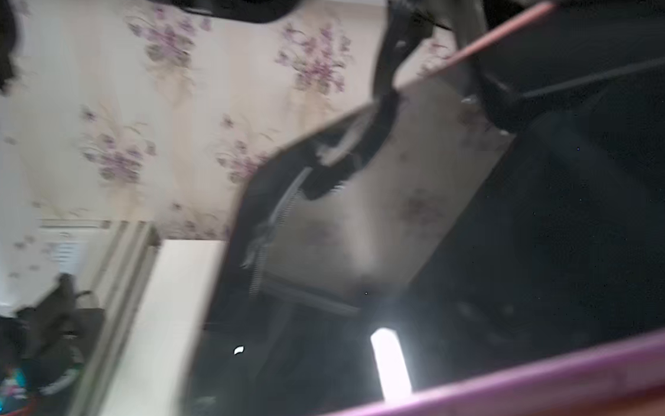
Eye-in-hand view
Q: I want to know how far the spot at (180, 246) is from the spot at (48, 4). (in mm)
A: Roughly 360 mm.
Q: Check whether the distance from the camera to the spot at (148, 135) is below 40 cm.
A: No.
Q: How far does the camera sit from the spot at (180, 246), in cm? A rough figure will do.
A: Somewhere near 71 cm.
